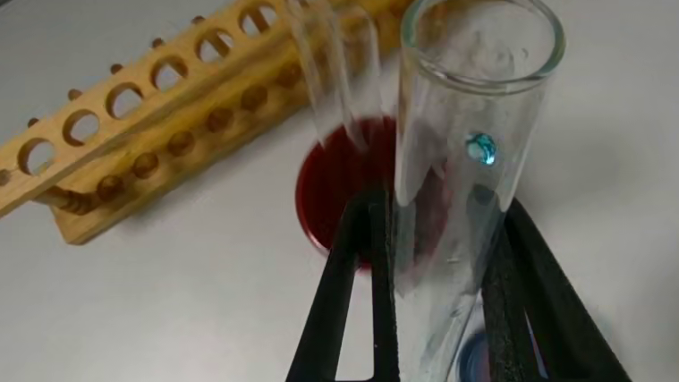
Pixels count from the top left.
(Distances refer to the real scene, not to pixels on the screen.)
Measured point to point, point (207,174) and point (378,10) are 16 centimetres apart.
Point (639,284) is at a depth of 33 centimetres.
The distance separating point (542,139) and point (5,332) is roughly 39 centimetres.
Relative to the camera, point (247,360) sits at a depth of 37 centimetres.
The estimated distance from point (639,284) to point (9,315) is 42 centimetres.
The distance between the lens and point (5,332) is 42 centimetres.
